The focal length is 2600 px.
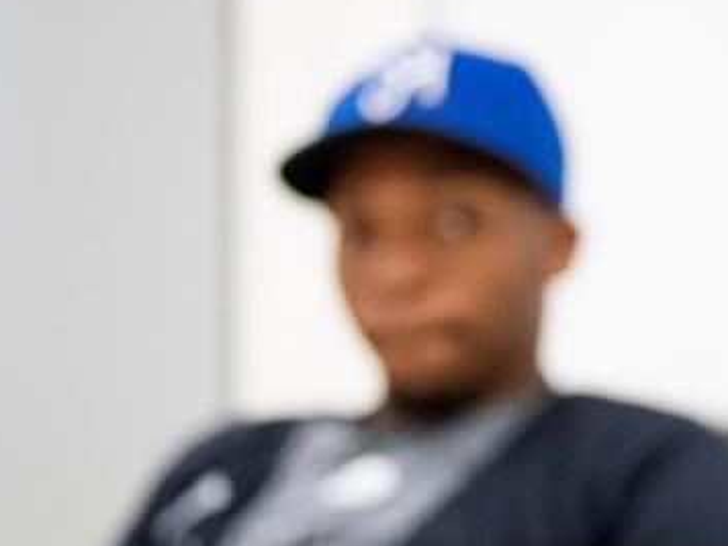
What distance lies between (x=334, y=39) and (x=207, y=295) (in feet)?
1.45

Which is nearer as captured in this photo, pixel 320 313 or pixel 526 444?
pixel 526 444

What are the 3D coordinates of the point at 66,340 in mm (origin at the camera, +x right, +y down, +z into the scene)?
(-412, 94, 3722)

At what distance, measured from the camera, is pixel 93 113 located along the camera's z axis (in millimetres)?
3743

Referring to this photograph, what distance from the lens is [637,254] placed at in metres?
3.04

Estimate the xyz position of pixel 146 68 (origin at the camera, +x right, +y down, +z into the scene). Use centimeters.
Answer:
(-31, -29, 376)

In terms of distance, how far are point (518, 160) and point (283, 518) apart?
35 cm

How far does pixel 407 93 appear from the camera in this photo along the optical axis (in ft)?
7.12

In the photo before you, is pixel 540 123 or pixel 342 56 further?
pixel 342 56

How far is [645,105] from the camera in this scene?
3010mm

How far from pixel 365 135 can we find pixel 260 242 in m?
1.57

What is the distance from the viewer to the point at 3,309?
3.69 metres

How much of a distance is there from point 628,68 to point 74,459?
1.11 metres

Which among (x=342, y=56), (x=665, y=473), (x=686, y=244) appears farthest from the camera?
(x=342, y=56)

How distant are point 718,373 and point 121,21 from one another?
120 cm

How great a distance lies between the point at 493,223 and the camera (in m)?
2.20

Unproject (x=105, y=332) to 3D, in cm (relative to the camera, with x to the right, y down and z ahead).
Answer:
(-36, 8, 374)

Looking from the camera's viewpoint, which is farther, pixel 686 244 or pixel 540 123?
pixel 686 244

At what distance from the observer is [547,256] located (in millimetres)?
2247

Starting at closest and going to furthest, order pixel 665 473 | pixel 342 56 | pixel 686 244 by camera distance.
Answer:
pixel 665 473 < pixel 686 244 < pixel 342 56

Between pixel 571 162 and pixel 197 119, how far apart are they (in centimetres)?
82

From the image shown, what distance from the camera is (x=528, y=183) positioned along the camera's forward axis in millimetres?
2200

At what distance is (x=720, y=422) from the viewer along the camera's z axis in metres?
2.90
